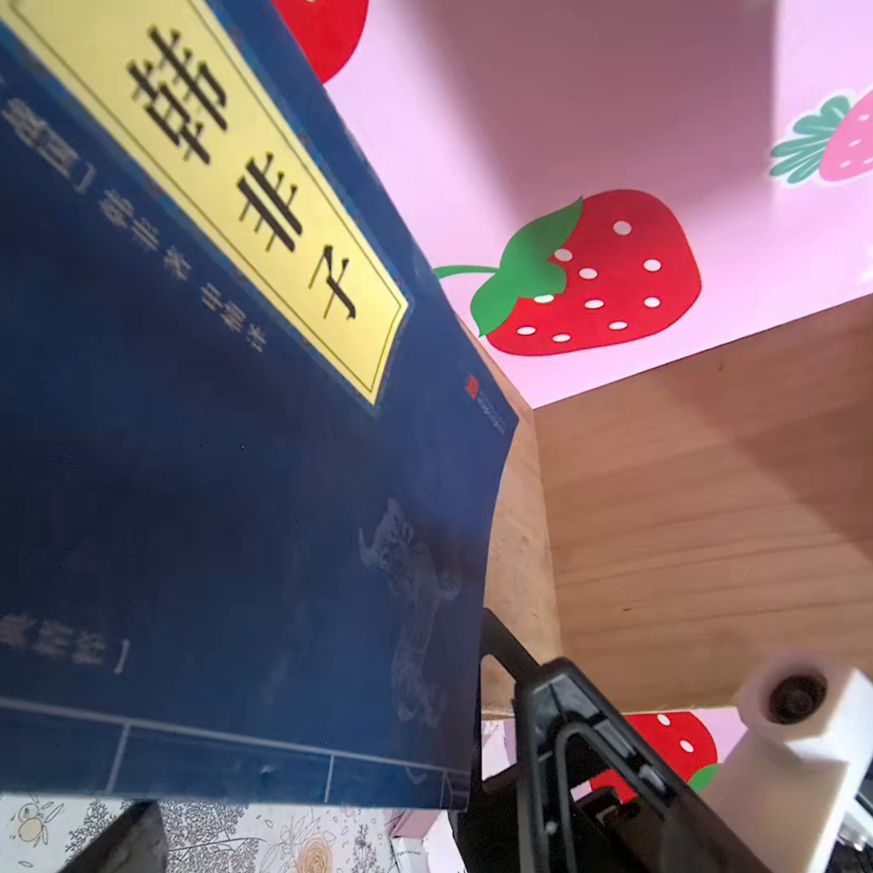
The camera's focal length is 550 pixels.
the yellow label at (141, 51) lateral position vs fingertips	0.044m left
the yellow label at (141, 51) depth value	0.092m
